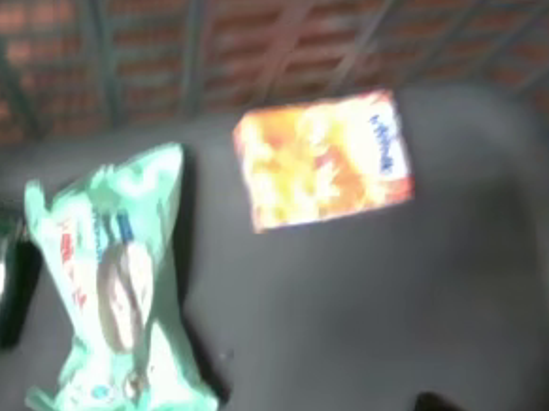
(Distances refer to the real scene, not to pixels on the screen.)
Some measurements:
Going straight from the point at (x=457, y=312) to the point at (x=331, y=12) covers 6.5 inches.
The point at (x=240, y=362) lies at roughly 11.5 inches from the camera.
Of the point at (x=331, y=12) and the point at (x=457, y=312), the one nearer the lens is the point at (x=331, y=12).
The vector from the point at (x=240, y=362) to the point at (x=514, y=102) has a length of 7.4 inches.
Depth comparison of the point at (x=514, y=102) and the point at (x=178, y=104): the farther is the point at (x=514, y=102).
